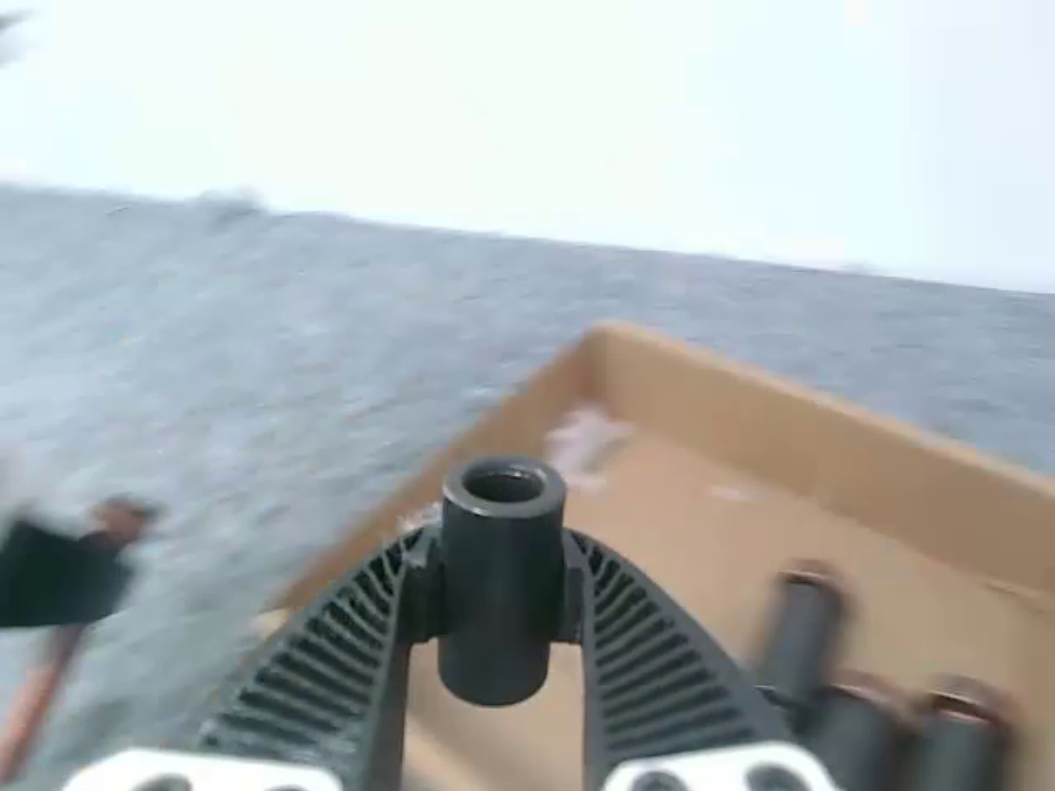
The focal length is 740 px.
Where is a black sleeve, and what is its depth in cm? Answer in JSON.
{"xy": [500, 534], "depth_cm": 10.4}
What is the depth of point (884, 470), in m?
0.220
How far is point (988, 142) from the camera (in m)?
0.325
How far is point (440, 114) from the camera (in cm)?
40.3
